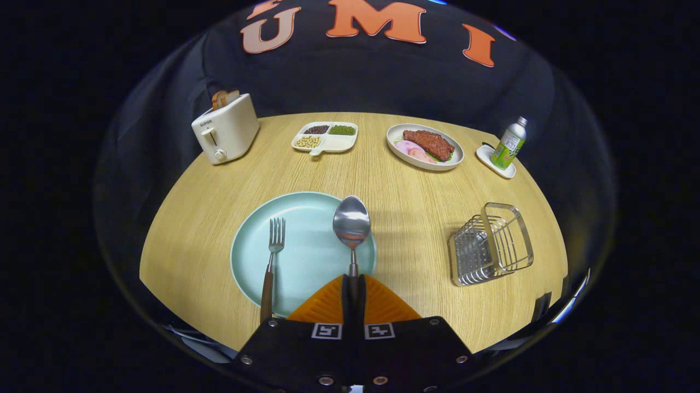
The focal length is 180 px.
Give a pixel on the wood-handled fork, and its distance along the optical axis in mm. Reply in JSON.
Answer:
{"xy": [272, 262], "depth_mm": 191}

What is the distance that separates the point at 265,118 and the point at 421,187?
0.632 metres

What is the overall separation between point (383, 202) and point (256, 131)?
1.533ft

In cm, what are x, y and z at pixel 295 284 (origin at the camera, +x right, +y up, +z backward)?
(-7.4, -11.5, -19.5)

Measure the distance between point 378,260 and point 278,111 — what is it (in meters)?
0.790

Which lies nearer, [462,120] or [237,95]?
[237,95]

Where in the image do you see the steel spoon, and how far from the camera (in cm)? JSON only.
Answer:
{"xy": [351, 225], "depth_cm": 17.1}

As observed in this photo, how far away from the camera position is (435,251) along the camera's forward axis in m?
0.234

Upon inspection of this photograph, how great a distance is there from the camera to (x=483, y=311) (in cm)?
16.1

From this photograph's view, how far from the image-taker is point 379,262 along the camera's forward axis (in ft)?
0.734

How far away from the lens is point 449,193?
0.311 m

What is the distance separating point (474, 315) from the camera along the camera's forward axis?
160 millimetres

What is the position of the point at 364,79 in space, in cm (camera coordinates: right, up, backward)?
(3.7, 53.7, -51.4)

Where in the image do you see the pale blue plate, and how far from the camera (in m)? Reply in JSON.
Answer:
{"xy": [306, 251], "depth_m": 0.226}

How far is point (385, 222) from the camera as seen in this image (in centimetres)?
26.6

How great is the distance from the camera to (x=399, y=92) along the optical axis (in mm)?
543

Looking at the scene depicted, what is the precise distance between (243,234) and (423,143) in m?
0.422

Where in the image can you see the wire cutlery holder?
[491,244]

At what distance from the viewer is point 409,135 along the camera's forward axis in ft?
1.313

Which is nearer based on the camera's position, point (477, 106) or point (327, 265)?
point (327, 265)

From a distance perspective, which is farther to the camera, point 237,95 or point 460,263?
point 237,95
